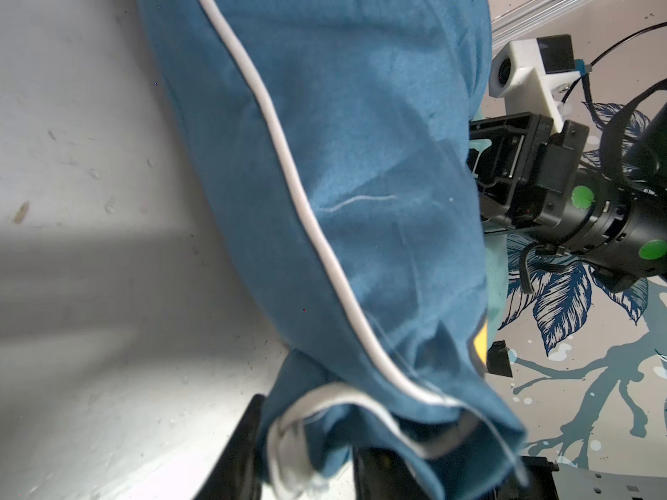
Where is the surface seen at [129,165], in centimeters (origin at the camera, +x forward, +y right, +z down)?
(11.7, -9.2, -3.6)

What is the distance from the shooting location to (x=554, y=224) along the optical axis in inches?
7.52

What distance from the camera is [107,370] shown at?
101 mm

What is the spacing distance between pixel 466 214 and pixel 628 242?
20.2 cm

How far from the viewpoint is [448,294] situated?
0.080m

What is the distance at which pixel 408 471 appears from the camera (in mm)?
66

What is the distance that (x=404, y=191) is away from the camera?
3.29 inches

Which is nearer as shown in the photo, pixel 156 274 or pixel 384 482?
pixel 384 482

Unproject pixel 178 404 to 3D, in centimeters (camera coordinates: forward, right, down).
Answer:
(12.3, -7.1, 6.6)

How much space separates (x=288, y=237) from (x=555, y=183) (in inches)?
7.64

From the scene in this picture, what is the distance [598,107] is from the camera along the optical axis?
0.602 meters

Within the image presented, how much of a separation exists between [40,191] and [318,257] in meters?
0.103

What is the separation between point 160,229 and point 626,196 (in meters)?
0.300

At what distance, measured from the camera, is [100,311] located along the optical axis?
10.1cm

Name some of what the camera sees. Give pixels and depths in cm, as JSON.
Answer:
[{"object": "dark blue pillowcase", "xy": [364, 195], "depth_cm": 7.9}]

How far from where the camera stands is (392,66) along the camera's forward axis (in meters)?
0.091

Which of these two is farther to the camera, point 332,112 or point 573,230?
point 573,230

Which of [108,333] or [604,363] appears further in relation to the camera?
[604,363]
